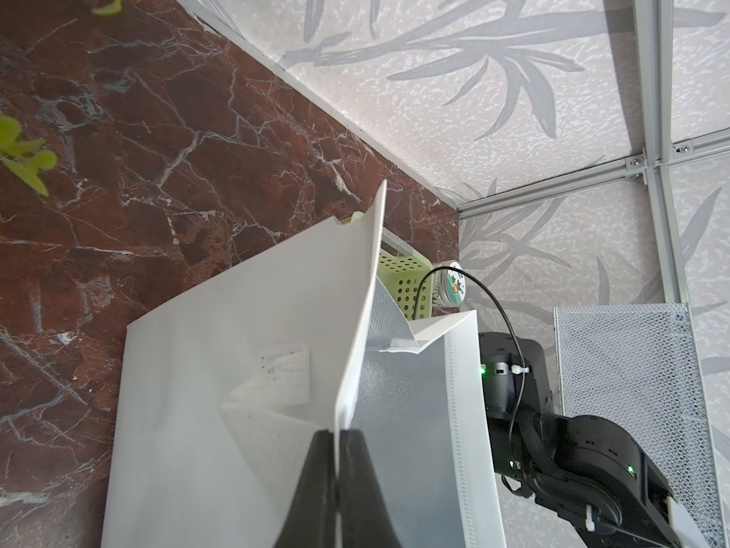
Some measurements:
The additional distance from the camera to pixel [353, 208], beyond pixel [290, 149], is 9.2 centimeters.
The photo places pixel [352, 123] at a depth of 55.5 centimeters.
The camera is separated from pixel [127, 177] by 28.1 centimeters.
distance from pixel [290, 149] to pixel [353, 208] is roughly 14.3 centimeters
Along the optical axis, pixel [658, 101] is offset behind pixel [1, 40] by 27.3 centimeters.
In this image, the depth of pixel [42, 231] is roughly 23.1 centimeters.
